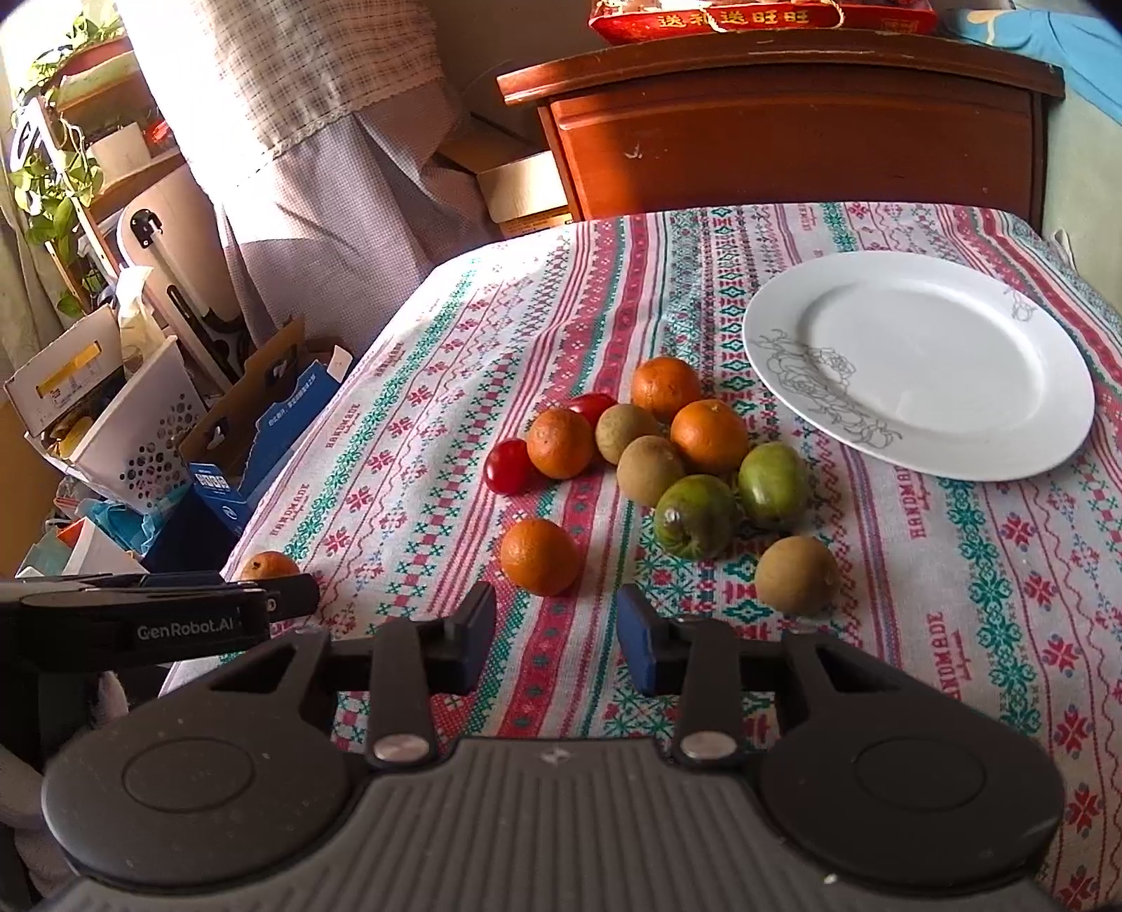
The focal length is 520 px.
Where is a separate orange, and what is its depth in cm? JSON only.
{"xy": [538, 556], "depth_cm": 17.8}
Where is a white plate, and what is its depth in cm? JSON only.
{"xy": [919, 365], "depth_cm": 20.9}
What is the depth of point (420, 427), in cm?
28.9
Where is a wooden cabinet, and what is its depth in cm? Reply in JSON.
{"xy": [793, 134], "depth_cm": 31.5}
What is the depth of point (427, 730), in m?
0.061
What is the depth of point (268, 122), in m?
0.422
